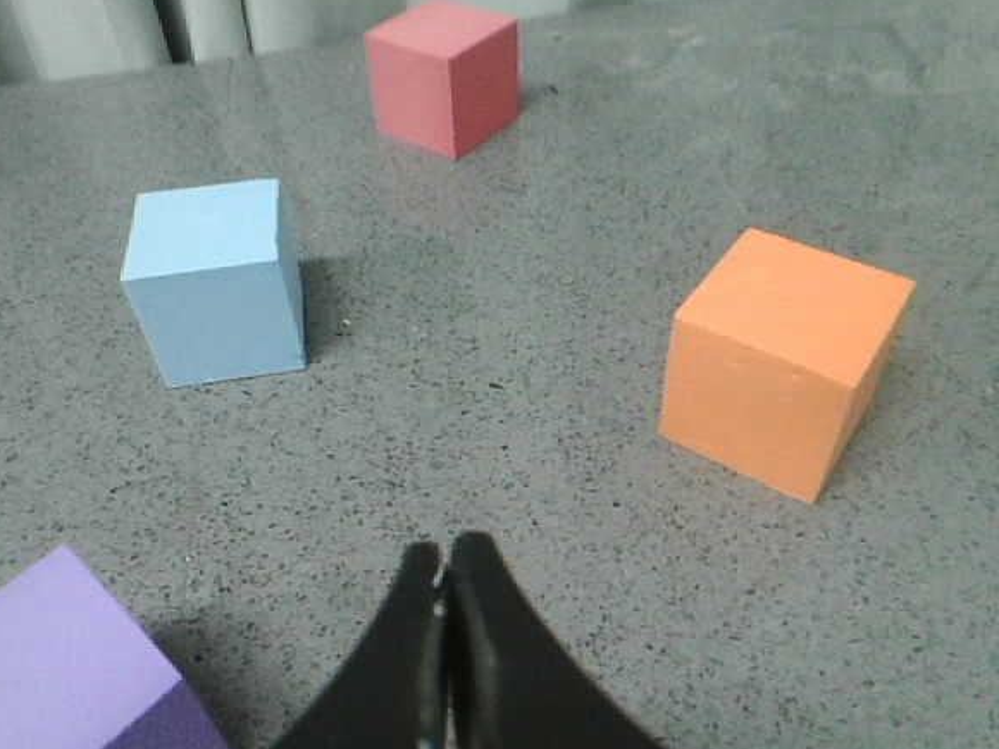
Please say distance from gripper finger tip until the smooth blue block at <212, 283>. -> 24.3 centimetres.
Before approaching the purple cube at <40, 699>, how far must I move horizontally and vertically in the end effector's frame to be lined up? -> 10.0 centimetres left, 7.6 centimetres down.
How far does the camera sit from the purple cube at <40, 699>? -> 20.6 centimetres.
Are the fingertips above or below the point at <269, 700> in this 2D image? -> Above.
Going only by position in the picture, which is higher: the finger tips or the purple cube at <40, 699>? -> The finger tips.
